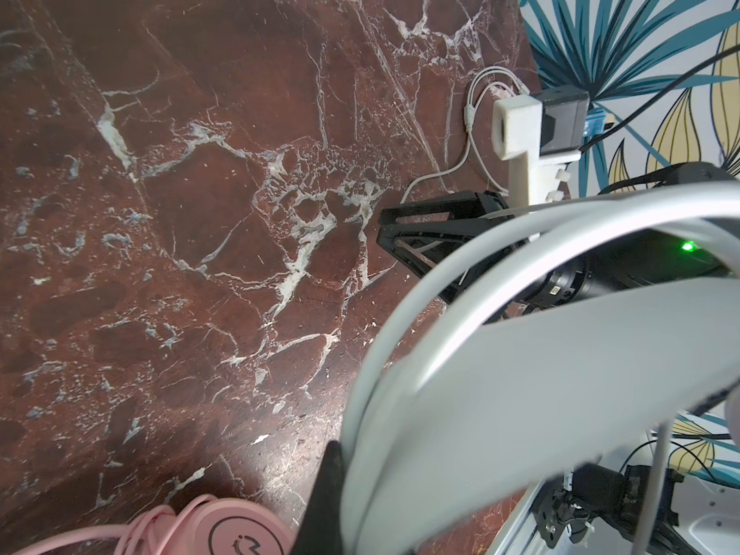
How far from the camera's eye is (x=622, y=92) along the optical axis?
54.4 cm

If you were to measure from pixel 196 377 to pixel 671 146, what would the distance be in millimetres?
726

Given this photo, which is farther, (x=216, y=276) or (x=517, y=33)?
(x=517, y=33)

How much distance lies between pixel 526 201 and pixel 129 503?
0.34 metres

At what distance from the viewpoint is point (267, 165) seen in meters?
0.28

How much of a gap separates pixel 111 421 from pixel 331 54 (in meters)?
0.36

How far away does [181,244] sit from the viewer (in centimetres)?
23.6

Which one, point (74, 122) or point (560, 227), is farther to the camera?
point (74, 122)

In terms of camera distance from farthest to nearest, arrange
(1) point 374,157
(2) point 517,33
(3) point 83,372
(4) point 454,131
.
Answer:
(2) point 517,33
(4) point 454,131
(1) point 374,157
(3) point 83,372

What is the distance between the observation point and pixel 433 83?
41.4 centimetres

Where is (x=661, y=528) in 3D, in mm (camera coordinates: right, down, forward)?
(334, 270, 381)

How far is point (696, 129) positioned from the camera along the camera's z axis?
0.50 metres

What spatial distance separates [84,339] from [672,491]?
2.023 ft

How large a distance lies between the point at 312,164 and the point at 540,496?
20.97 inches

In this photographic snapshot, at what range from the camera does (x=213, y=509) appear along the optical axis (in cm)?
21.1

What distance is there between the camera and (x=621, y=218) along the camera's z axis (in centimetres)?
6.3

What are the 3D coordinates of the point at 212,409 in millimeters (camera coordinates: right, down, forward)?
(-126, 99, 242)

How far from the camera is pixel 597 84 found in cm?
56.3

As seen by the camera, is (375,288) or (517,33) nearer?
(375,288)

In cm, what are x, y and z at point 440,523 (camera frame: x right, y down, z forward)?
(1.4, 4.5, 6.2)

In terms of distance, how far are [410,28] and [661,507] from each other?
0.62m

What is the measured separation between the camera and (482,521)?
40.8 centimetres

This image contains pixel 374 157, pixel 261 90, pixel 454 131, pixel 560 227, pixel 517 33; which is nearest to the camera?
pixel 560 227
